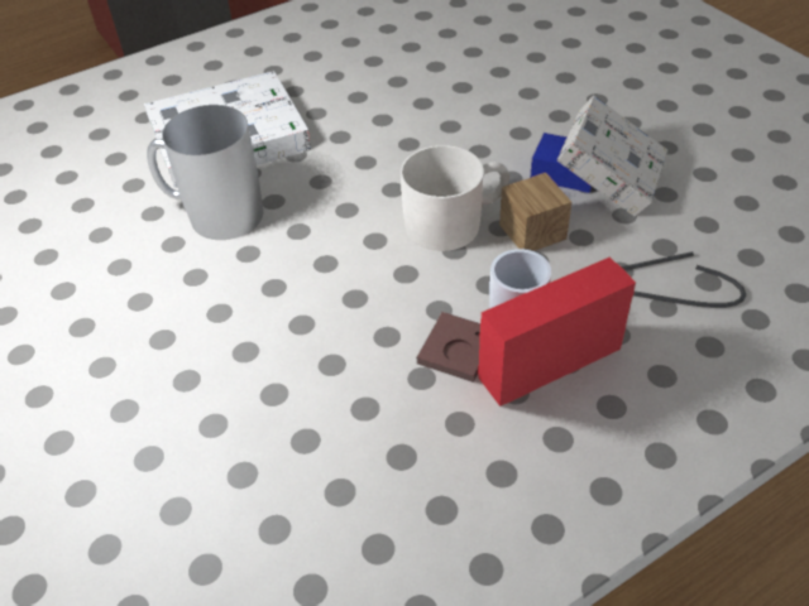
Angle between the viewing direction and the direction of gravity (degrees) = 43°
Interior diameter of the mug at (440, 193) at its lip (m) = 0.080 m
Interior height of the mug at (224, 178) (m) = 0.109 m
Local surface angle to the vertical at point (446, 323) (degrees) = 90°
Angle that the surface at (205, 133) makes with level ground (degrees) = 89°
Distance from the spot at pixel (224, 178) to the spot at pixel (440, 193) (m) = 0.233 m
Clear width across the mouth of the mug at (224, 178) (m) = 0.084 m
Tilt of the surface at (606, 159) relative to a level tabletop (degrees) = 30°
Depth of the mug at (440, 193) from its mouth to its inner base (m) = 0.067 m
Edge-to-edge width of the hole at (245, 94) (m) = 0.021 m
